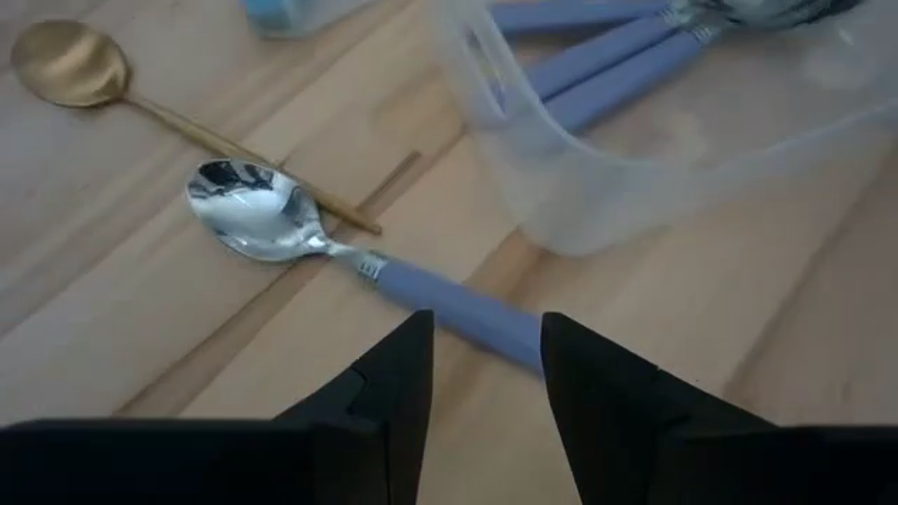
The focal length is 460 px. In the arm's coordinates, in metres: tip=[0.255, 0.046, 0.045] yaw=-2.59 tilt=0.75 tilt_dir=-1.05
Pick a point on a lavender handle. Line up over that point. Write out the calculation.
Lavender handle: at (456, 307)
Going straight down, the gripper lands at: (478, 371)
Offset right in the picture: about -0.007 m
Offset up in the picture: about 0.022 m
Picture right, in the arm's axes = (cos(yaw), sin(yaw)) = (cos(-2.59), sin(-2.59)) = (-0.852, -0.524)
Picture up, in the arm's axes = (-sin(yaw), cos(yaw)) = (0.524, -0.852)
Move = offset right * picture right + offset up * picture up = -0.007 * (-0.852, -0.524) + 0.022 * (0.524, -0.852) = (0.017, -0.015) m
New position = tip + move = (0.255, 0.046) + (0.017, -0.015) = (0.272, 0.031) m
Length of the move = sqrt(0.017^2 + (-0.015)^2) = 0.023 m
Lined up to begin with (within 0.02 m)? 0.023 >= 0.02, so no
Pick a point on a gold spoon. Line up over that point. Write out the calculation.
Gold spoon: at (84, 63)
Going straight down, the gripper lands at: (478, 371)
Offset right in the picture: about -0.169 m
Offset up in the picture: about 0.130 m
Picture right, in the arm's axes = (cos(yaw), sin(yaw)) = (cos(-2.59), sin(-2.59)) = (-0.852, -0.524)
Picture up, in the arm's axes = (-sin(yaw), cos(yaw)) = (0.524, -0.852)
Move = offset right * picture right + offset up * picture up = -0.169 * (-0.852, -0.524) + 0.130 * (0.524, -0.852) = (0.212, -0.022) m
New position = tip + move = (0.255, 0.046) + (0.212, -0.022) = (0.467, 0.024) m
Length of the move = sqrt(0.212^2 + (-0.022)^2) = 0.213 m
Lined up to begin with (within 0.02 m)? 0.213 >= 0.02, so no
